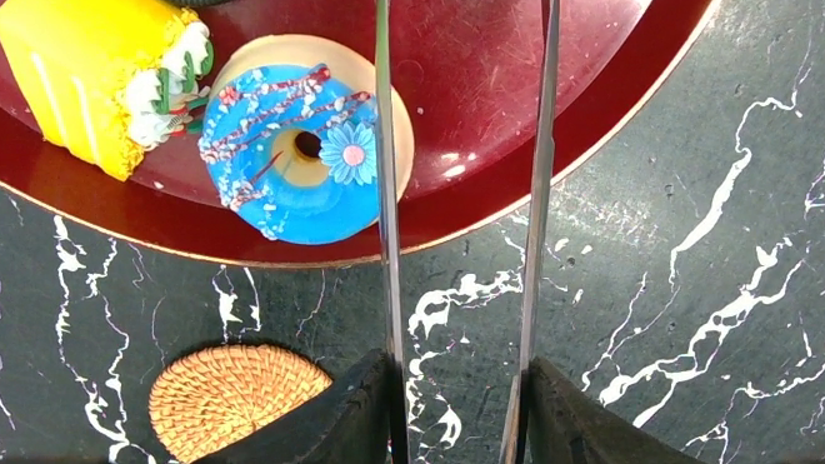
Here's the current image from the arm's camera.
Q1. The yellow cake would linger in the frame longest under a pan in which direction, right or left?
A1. Left

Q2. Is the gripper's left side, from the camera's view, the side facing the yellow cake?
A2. Yes

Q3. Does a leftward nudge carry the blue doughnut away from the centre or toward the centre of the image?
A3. Away from the centre

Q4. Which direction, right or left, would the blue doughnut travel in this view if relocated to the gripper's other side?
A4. Right

